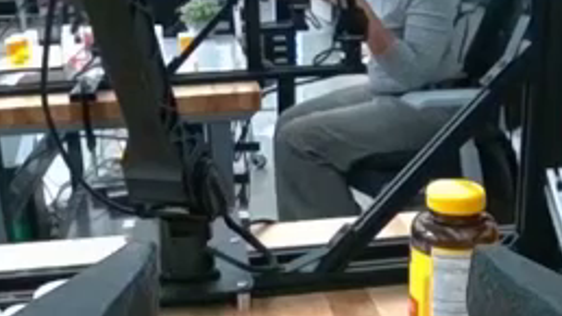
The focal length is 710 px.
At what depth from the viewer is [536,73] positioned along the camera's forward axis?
2.189 feet

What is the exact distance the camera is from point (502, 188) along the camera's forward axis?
2.443ft

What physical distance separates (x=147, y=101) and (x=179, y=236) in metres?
0.153

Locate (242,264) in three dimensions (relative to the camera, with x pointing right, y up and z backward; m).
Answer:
(-0.039, -0.106, -0.706)

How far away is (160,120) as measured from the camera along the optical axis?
0.609 meters

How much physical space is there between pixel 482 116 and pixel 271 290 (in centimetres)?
26.7

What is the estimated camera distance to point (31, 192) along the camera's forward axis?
2.166 metres

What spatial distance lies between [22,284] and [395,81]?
1.226m

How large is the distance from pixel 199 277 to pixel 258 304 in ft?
0.207

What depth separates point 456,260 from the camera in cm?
58.0

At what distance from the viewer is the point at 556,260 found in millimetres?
722

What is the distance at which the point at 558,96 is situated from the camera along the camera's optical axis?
0.678 metres

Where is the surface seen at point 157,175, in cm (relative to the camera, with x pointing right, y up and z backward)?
(-11.4, -1.6, -64.6)

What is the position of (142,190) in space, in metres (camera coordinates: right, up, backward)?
(-0.130, -0.031, -0.660)

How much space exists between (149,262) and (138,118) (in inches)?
20.73

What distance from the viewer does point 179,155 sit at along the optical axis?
63.6 cm

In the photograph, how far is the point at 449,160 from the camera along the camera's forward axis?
686 millimetres
